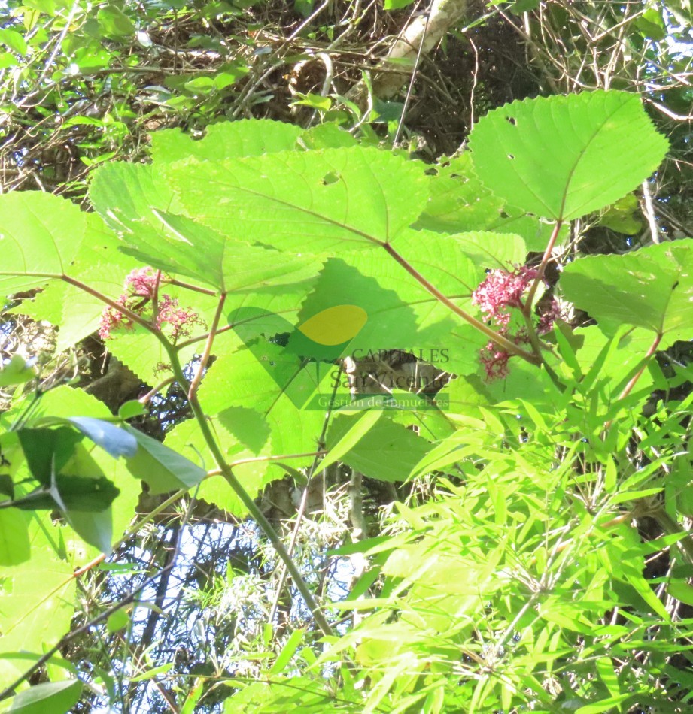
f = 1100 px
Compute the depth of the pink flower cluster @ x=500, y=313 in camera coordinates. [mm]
The pink flower cluster @ x=500, y=313 sits about 925mm away.
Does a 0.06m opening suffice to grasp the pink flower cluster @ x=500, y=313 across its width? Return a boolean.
false
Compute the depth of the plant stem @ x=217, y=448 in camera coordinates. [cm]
85.2cm, roughly.
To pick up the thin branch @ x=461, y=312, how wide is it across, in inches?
About 0.2in across.
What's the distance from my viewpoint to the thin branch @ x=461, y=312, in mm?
Approximately 881mm.
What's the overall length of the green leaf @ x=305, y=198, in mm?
About 191mm, I think.
